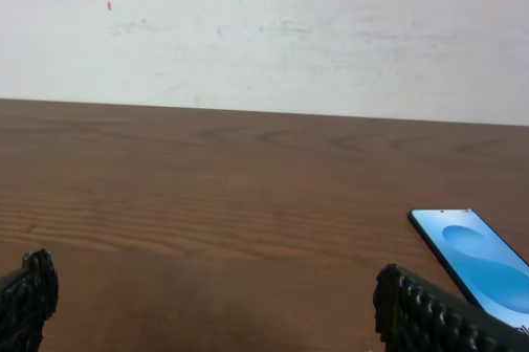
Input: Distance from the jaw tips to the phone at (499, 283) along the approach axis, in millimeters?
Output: 145 mm
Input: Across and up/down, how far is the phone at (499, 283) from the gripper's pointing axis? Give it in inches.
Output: Right by 9.6 in, down by 5.8 in
